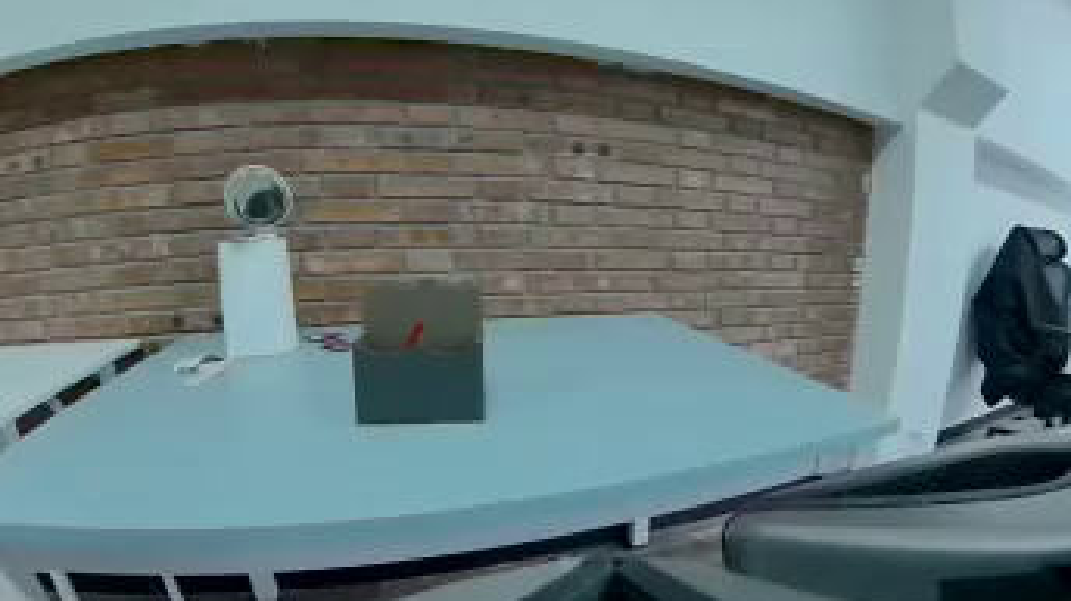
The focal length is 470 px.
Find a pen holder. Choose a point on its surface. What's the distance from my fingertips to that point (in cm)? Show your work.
Where the fingertips would meet: at (632, 553), depth ≈ 11.0 cm
Pen holder: at (415, 369), depth ≈ 52.2 cm
Forward = object depth − fingertip depth = 52.2 − 11.0 = 41.2 cm
Right of the fingertips ≈ -22.2 cm
Down from the fingertips ≈ -1.7 cm
Distance = √(forward² + right² + down²) = √(41.2² + (-22.2)² + (-1.7)²) = 46.8 cm
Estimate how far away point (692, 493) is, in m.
0.464
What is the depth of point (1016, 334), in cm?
165.1
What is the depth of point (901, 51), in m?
1.266
